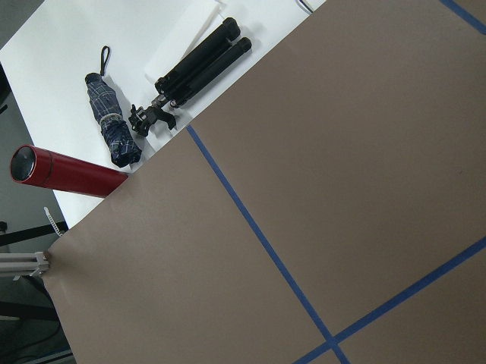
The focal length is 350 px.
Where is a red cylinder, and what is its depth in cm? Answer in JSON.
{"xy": [38, 167], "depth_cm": 56.4}
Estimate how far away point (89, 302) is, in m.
0.627
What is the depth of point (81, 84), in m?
0.872
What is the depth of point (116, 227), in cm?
63.1
